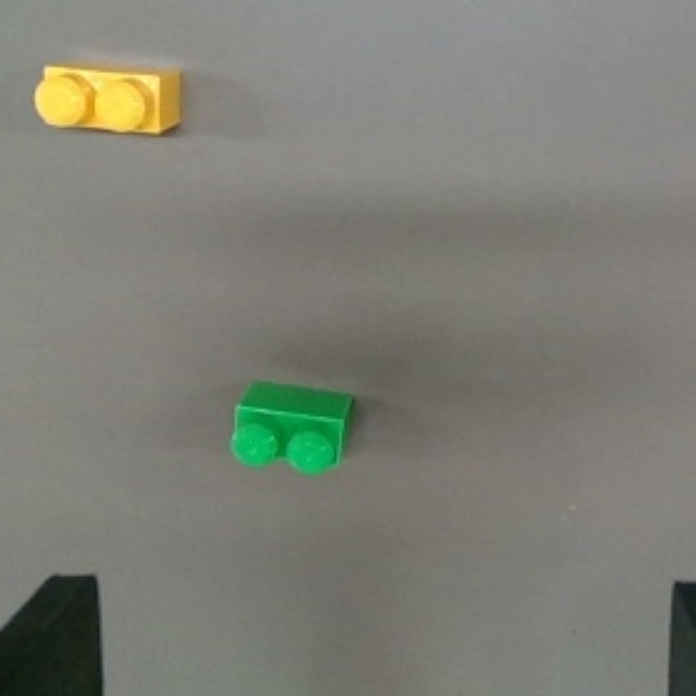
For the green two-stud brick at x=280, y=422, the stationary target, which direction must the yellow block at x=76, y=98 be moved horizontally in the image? right
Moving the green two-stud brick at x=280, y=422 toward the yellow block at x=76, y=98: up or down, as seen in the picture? up
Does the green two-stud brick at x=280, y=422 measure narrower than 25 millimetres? no
